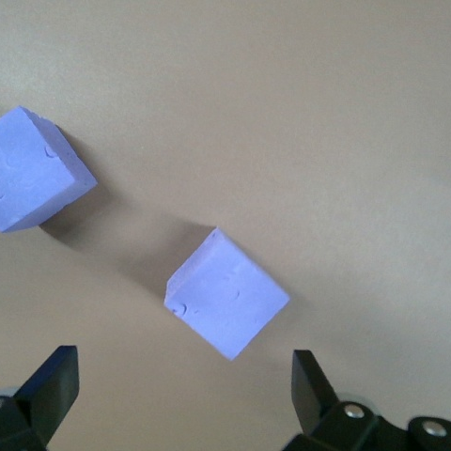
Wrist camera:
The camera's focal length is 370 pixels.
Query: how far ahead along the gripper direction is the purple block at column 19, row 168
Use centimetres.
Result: 6.9 centimetres
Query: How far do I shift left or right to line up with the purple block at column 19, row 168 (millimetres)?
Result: left by 108 millimetres
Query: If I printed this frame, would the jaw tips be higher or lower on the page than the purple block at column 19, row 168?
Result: lower
